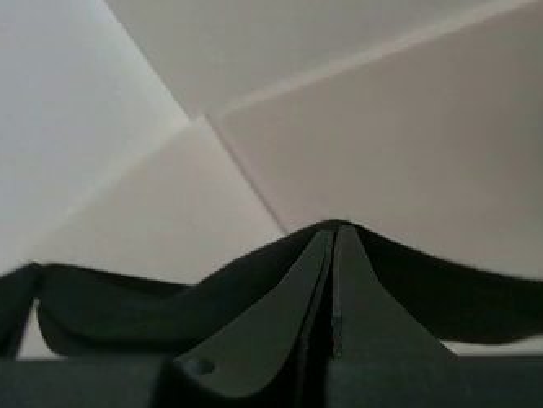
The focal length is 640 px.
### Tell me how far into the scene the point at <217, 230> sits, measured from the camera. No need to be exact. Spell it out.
Nine hundred eighty-eight millimetres.

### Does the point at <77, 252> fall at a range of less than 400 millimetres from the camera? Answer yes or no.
No.

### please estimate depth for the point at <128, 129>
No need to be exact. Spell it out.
Nine hundred nine millimetres.

